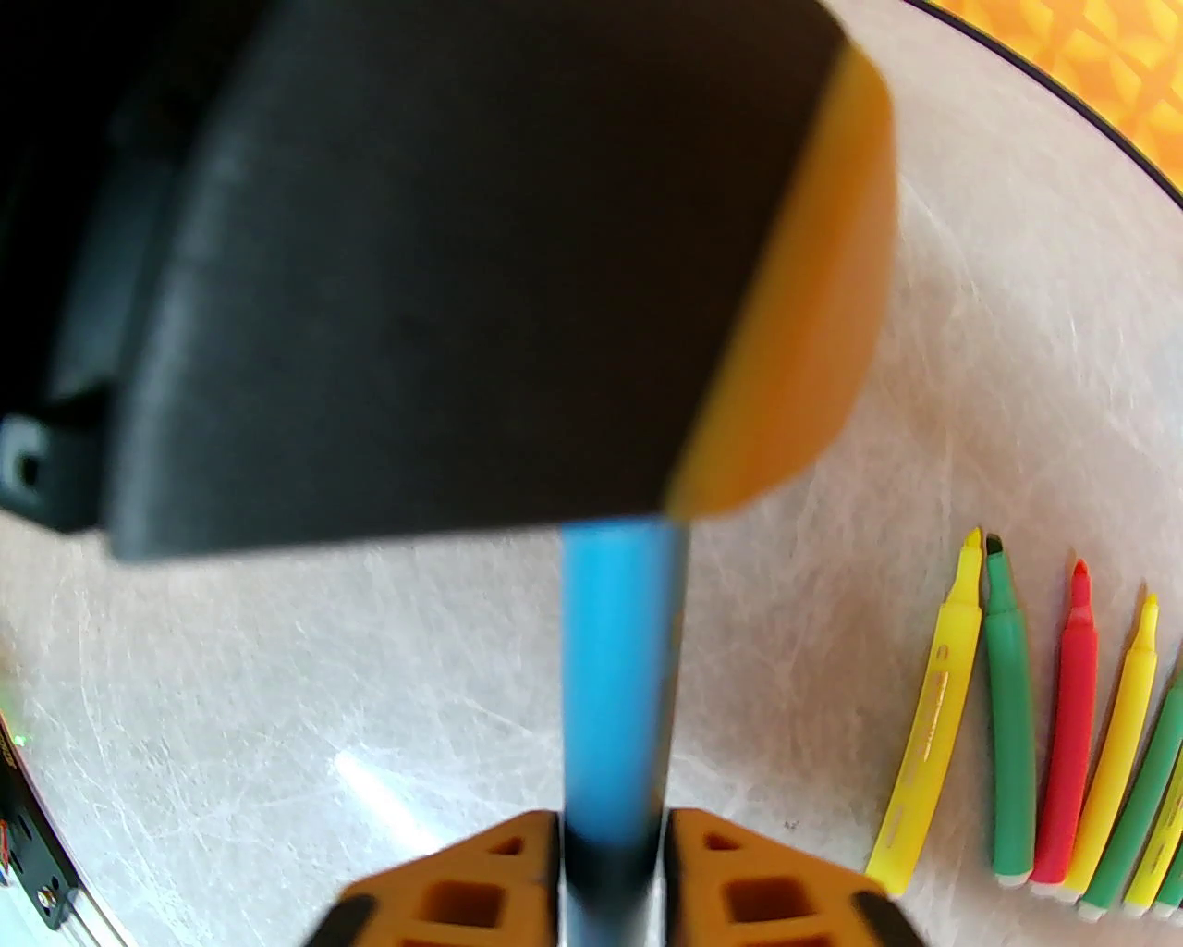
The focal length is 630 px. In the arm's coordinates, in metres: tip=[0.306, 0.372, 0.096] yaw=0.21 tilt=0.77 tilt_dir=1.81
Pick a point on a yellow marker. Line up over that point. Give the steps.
Yellow marker: at (958, 622)
Going straight down, the gripper lands at: (610, 817)
Error right in the image ~ 0.106 m
Error up in the image ~ 0.033 m
Image right, in the arm's axes = (cos(yaw), sin(yaw)) = (cos(0.21), sin(0.21)) = (0.978, 0.208)
Image up, in the arm's axes = (-sin(yaw), cos(yaw)) = (-0.208, 0.978)
Move = error right * image right + error up * image up = 0.106 * (0.978, 0.208) + 0.033 * (-0.208, 0.978) = (0.097, 0.054) m
New position = tip + move = (0.306, 0.372) + (0.097, 0.054) = (0.403, 0.426) m
Length of the move = sqrt(0.097**2 + 0.054**2) = 0.111 m
Lined up already (within 0.02 m)? 0.111 >= 0.02, so no
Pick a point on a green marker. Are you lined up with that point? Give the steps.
Green marker: at (1004, 626)
Going straight down, the gripper lands at: (610, 817)
Error right in the image ~ 0.125 m
Error up in the image ~ 0.030 m
Image right, in the arm's axes = (cos(yaw), sin(yaw)) = (cos(0.21), sin(0.21)) = (0.978, 0.208)
Image up, in the arm's axes = (-sin(yaw), cos(yaw)) = (-0.208, 0.978)
Move = error right * image right + error up * image up = 0.125 * (0.978, 0.208) + 0.030 * (-0.208, 0.978) = (0.116, 0.055) m
New position = tip + move = (0.306, 0.372) + (0.116, 0.055) = (0.422, 0.427) m
Length of the move = sqrt(0.116**2 + 0.055**2) = 0.128 m
Lined up (within 0.02 m)? 0.128 >= 0.02, so no
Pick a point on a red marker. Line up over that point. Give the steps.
Red marker: at (1078, 643)
Going straight down, the gripper lands at: (610, 817)
Error right in the image ~ 0.161 m
Error up in the image ~ 0.020 m
Image right, in the arm's axes = (cos(yaw), sin(yaw)) = (cos(0.21), sin(0.21)) = (0.978, 0.208)
Image up, in the arm's axes = (-sin(yaw), cos(yaw)) = (-0.208, 0.978)
Move = error right * image right + error up * image up = 0.161 * (0.978, 0.208) + 0.020 * (-0.208, 0.978) = (0.153, 0.053) m
New position = tip + move = (0.306, 0.372) + (0.153, 0.053) = (0.459, 0.425) m
Length of the move = sqrt(0.153**2 + 0.053**2) = 0.162 m
Lined up already (within 0.02 m)? 0.162 >= 0.02, so no
